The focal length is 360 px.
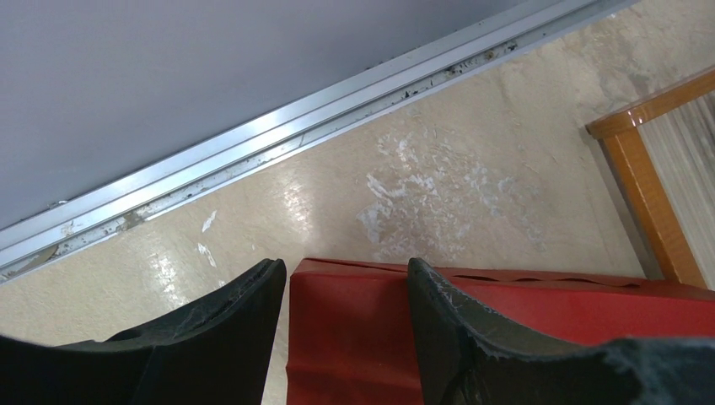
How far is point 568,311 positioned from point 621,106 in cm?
17.3

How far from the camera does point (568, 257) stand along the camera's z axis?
0.241 m

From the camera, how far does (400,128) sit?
234mm

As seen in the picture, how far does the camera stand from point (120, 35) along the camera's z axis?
0.144 meters

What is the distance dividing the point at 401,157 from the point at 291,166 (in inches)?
2.77

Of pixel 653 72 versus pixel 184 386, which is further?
pixel 653 72

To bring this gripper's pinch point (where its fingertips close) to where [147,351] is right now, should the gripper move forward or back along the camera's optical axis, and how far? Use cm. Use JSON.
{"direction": "back", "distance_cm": 9.4}

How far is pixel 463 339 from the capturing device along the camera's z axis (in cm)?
7.3

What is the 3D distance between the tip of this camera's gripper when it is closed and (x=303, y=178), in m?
0.095

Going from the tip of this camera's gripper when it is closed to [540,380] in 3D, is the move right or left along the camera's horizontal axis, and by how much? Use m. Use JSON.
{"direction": "right", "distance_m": 0.030}

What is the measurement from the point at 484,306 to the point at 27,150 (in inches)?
8.97

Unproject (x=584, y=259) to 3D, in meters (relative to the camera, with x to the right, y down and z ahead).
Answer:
(0.149, 0.036, 0.242)

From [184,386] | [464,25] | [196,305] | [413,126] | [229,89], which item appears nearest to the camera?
[184,386]

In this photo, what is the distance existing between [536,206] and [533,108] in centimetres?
6.6

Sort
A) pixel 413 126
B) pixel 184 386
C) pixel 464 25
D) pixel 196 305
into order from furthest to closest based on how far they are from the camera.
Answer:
pixel 464 25, pixel 413 126, pixel 196 305, pixel 184 386

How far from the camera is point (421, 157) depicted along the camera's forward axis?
0.770 feet

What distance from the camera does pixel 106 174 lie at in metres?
0.244

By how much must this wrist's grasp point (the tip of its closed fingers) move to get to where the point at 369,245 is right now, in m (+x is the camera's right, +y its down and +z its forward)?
(0.012, 0.001, 0.082)

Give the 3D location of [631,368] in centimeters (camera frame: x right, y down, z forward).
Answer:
(2.4, 1.5, 3.2)

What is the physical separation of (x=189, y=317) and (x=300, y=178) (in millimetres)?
151

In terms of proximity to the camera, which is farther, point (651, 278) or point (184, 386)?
point (651, 278)

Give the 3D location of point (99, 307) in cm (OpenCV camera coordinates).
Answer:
(-15.8, 6.1, 21.6)

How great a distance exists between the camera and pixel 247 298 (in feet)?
0.327

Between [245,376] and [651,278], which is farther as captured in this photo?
[651,278]

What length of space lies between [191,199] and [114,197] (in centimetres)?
6.4

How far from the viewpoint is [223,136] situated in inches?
9.79

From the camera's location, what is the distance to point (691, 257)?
0.224 m
